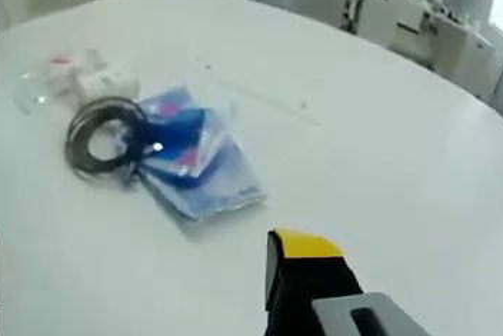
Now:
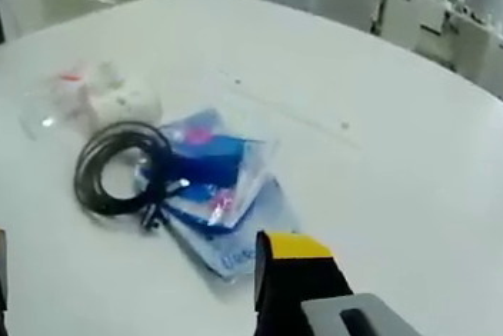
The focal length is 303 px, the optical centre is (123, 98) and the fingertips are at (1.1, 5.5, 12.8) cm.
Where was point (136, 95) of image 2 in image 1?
[118, 75]
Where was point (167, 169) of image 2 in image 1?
[144, 135]
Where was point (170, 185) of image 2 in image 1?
[146, 148]
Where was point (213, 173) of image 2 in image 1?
[180, 135]
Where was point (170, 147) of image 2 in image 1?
[147, 118]
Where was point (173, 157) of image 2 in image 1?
[149, 126]
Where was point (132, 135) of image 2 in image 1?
[114, 109]
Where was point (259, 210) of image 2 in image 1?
[222, 169]
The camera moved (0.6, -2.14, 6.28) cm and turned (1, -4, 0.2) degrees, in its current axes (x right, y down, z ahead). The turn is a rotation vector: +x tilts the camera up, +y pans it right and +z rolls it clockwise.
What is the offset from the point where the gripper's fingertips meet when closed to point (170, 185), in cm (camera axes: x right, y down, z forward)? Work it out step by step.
In image 1: (146, 148)
Lens distortion: too large to triangulate
Depth ~ 28.6 cm
Right of the camera ~ 4.7 cm
Down from the camera ~ 8.4 cm
From the fingertips = (right, down, depth) - fingertips = (4.7, 8.4, 28.6) - (1.1, 5.5, 12.8) = (3.6, 2.9, 15.8) cm
Between the fingers? no
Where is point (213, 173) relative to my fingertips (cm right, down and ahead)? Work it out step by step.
In image 1: (180, 135)
Lens distortion: too large to triangulate
Depth ~ 26.4 cm
Right of the camera ~ 8.3 cm
Down from the camera ~ 6.9 cm
From the fingertips = (right, down, depth) - fingertips = (8.3, 6.9, 26.4) - (1.1, 5.5, 12.8) = (7.2, 1.4, 13.6) cm
Between the fingers? no
